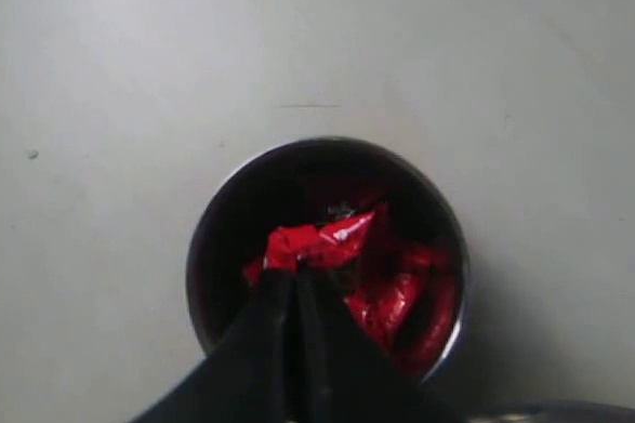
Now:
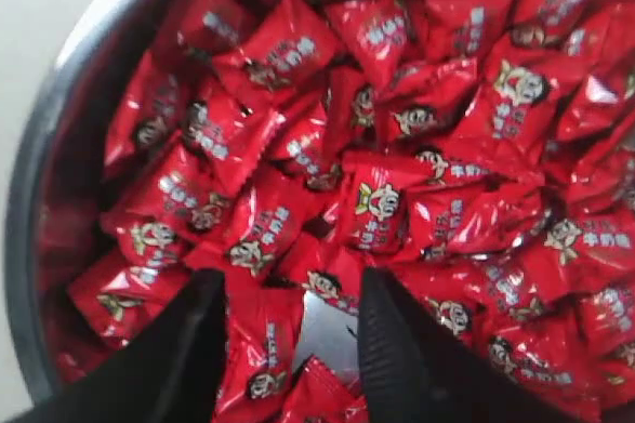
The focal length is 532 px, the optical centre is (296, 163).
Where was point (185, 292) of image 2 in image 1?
on the gripper
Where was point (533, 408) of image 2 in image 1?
on the gripper
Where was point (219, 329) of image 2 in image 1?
on the gripper
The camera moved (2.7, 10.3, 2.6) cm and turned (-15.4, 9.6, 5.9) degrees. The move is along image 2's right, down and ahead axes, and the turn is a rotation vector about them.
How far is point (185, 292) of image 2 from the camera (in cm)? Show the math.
Match in image 1: it moves with the camera, so can't triangulate
Estimated depth ≈ 10.1 cm
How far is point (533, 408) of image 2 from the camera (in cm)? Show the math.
Match in image 1: it moves with the camera, so can't triangulate
Estimated depth ≈ 6.7 cm
